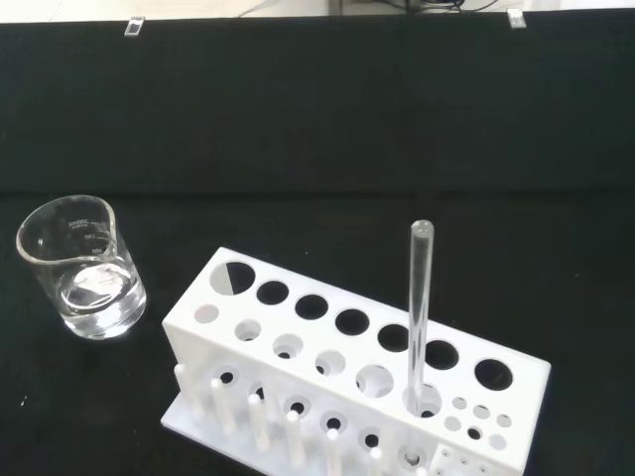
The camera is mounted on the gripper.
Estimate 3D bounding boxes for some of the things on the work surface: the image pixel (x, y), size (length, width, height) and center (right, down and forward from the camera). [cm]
glass beaker: [73, 245]; [7.0, 6.5, 9.7]; [-17.5, 2.7, 46.6] cm

